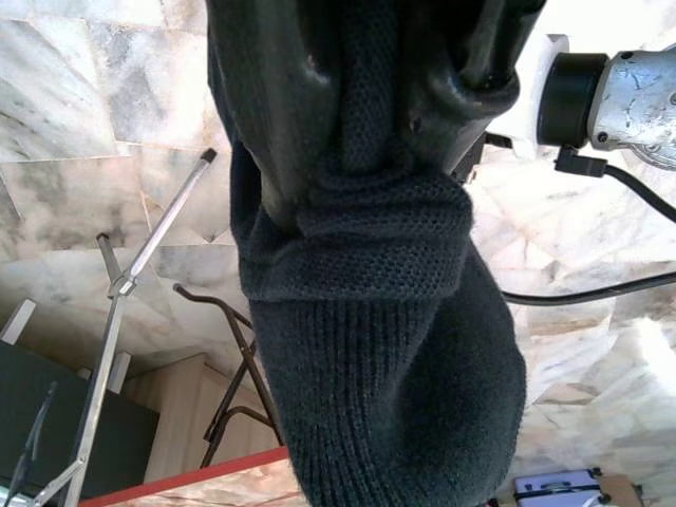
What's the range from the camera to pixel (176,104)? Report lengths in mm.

908 mm

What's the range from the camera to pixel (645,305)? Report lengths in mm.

1423 mm

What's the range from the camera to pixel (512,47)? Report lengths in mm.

77 mm

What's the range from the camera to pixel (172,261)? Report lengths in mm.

1243 mm

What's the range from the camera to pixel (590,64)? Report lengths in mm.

228 mm

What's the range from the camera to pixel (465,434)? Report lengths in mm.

82 mm

